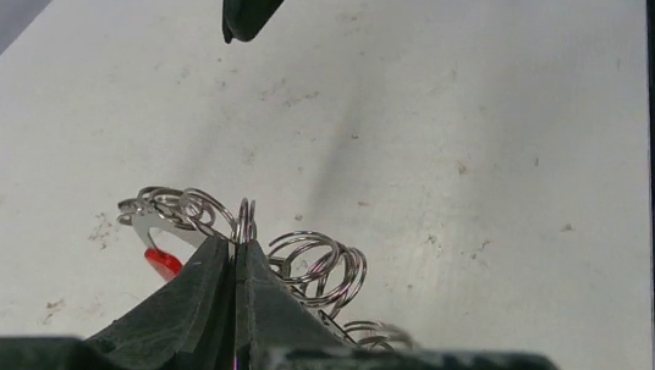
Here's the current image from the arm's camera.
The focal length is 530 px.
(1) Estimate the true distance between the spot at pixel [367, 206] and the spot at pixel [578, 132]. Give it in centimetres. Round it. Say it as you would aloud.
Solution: Fourteen centimetres.
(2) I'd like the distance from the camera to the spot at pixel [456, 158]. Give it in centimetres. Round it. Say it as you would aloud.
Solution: Thirty-six centimetres.
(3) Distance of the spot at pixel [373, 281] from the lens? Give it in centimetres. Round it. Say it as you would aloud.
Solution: Thirty-one centimetres.
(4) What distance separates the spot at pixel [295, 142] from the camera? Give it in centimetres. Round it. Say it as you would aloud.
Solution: Forty centimetres.
